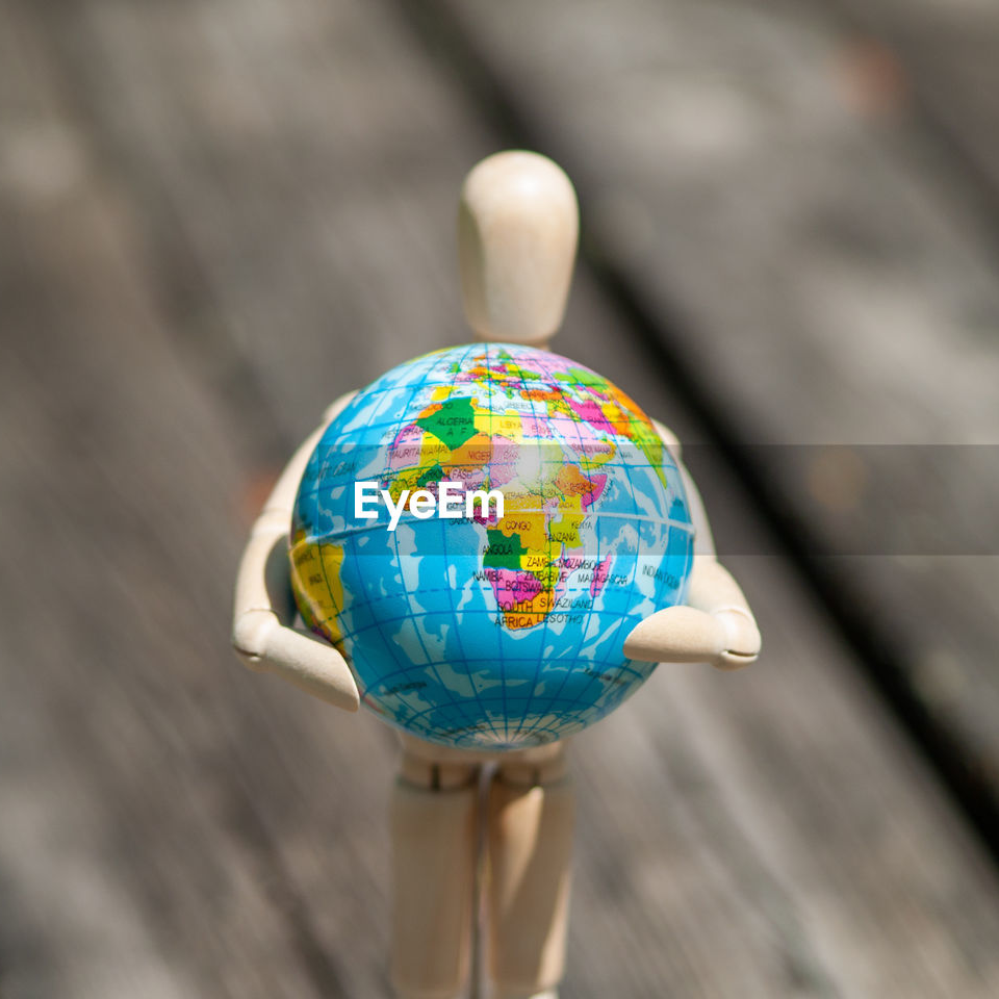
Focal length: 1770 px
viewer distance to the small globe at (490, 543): 29.8 cm
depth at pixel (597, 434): 31.0 cm
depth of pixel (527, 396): 31.0 cm
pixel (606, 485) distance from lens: 30.5 cm
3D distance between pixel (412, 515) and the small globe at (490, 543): 1.4 cm
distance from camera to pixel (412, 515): 30.1 cm
